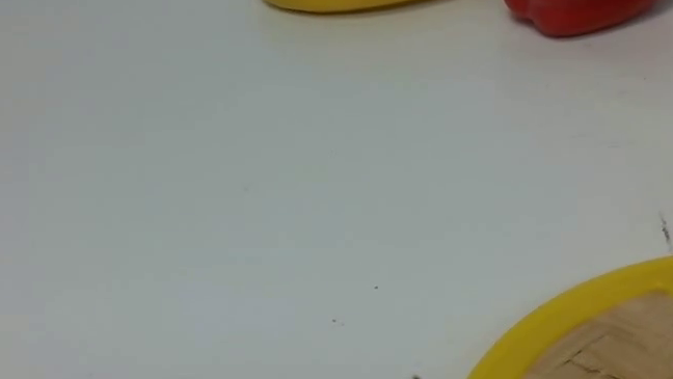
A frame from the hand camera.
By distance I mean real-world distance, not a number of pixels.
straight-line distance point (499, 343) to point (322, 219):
94 millimeters
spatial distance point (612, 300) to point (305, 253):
110 millimeters
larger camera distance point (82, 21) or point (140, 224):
point (82, 21)
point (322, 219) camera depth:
366 millimeters
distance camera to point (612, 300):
310 millimeters
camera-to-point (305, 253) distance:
351 millimeters
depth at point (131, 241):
364 millimeters
